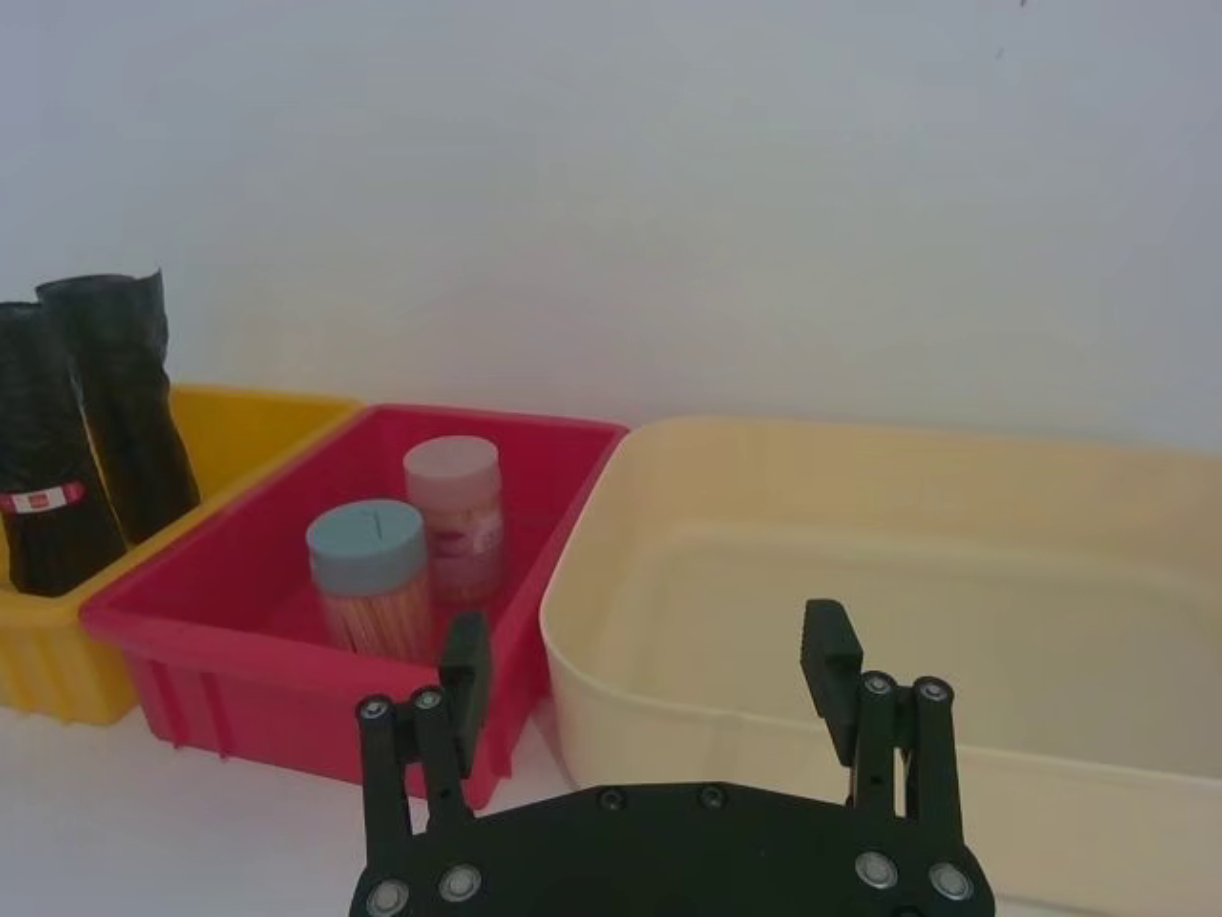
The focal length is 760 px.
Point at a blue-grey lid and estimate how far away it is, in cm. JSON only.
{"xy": [367, 545], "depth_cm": 31.8}
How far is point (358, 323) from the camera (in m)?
0.562
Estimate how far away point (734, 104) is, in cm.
45.2
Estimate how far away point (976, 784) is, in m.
0.224
